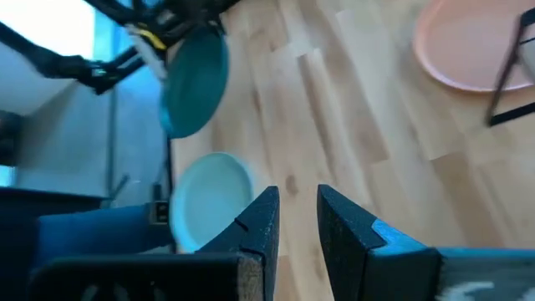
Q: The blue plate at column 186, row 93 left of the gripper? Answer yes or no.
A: Yes
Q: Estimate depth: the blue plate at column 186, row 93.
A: 49.4 centimeters
